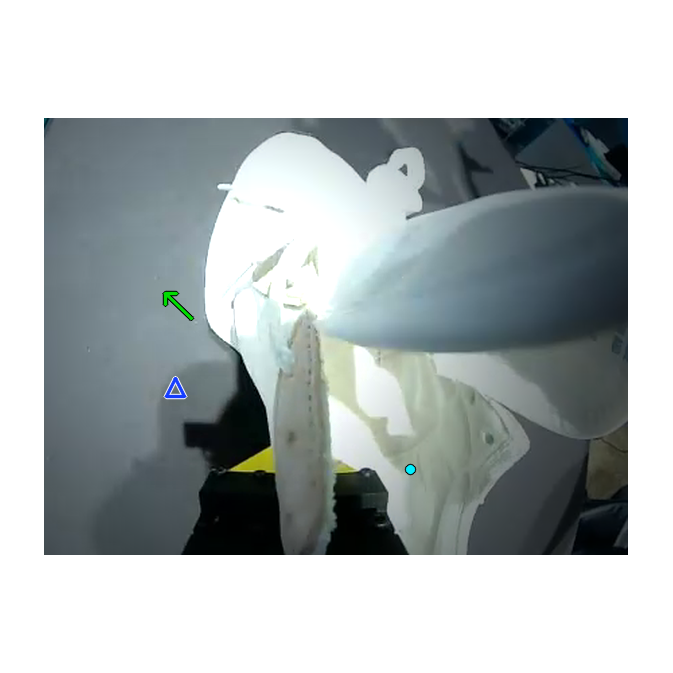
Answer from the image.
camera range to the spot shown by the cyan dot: 6.6 inches.
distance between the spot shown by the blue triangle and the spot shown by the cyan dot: 6.3 inches.
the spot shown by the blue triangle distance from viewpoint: 6.1 inches.
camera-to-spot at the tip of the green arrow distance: 6.3 inches.
